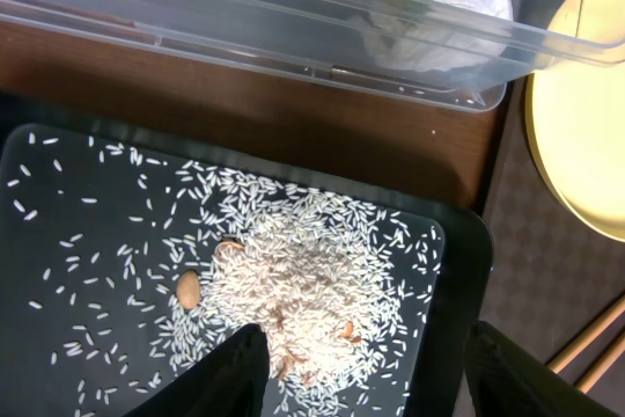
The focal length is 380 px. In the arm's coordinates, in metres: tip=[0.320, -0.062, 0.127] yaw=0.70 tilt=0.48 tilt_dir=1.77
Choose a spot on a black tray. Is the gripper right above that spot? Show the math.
Black tray: at (13, 111)
Going straight down, the gripper lands at: (306, 258)
Gap right in the image ≈ -0.140 m
Gap up in the image ≈ 0.075 m
Image right, in the arm's axes = (cos(yaw), sin(yaw)) = (cos(0.70), sin(0.70)) = (0.765, 0.644)
Image up, in the arm's axes = (-sin(yaw), cos(yaw)) = (-0.644, 0.765)
Move = gap right × image right + gap up × image up = -0.140 × (0.765, 0.644) + 0.075 × (-0.644, 0.765) = (-0.155, -0.033) m
New position = tip + move = (0.320, -0.062) + (-0.155, -0.033) = (0.165, -0.095) m
Length of the move = √((-0.155)² + (-0.033)²) = 0.158 m
Lined up (within 0.02 m)? 0.158 ≥ 0.02, so no
